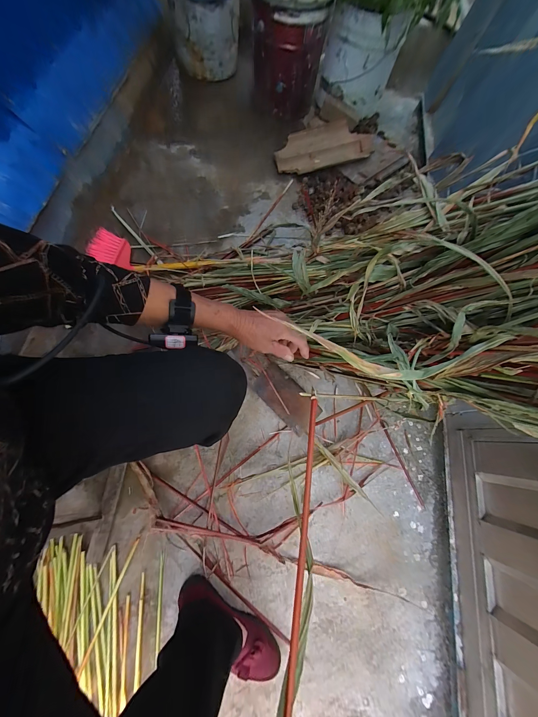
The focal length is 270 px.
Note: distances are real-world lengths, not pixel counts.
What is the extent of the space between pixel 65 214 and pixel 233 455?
845 mm

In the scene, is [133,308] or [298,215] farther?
[298,215]

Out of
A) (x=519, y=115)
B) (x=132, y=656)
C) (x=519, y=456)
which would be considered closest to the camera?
(x=519, y=456)

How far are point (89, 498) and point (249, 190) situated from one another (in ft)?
3.64

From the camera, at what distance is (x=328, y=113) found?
1097 mm

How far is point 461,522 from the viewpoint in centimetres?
64.0

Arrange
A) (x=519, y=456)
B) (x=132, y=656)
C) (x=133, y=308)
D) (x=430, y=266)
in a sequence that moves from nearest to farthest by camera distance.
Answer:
(x=133, y=308) → (x=430, y=266) → (x=519, y=456) → (x=132, y=656)

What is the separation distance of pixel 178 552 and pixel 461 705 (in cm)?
61.5

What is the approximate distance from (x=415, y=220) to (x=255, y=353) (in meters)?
0.49

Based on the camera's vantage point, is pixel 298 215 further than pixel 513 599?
Yes

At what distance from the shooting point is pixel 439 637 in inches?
25.73

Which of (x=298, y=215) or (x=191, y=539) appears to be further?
(x=298, y=215)

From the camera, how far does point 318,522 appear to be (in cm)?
71.8

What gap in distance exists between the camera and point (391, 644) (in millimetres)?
657

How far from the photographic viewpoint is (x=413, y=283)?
46.6cm

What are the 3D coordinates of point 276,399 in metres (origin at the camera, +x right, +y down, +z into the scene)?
(0.019, 0.099, 0.745)

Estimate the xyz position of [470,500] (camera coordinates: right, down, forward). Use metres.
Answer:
(0.432, 0.296, 0.620)

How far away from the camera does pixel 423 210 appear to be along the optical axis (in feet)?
1.57

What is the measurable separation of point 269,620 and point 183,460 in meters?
0.40

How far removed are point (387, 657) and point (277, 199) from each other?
1341 mm

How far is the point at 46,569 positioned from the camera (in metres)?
0.62

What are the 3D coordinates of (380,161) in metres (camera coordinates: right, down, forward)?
(0.451, -0.815, 1.046)

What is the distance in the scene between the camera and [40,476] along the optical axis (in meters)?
0.31
